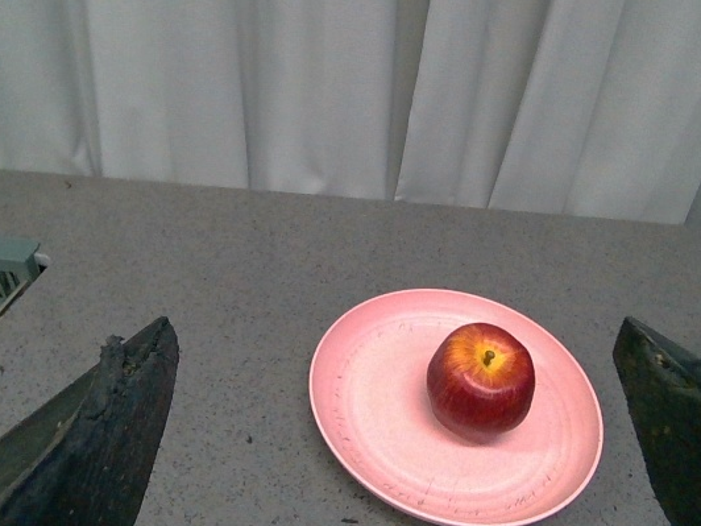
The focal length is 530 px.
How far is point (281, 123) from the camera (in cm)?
68.3
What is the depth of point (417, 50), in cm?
62.3
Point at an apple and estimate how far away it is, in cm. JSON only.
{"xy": [481, 375], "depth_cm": 36.9}
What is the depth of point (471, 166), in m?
0.69
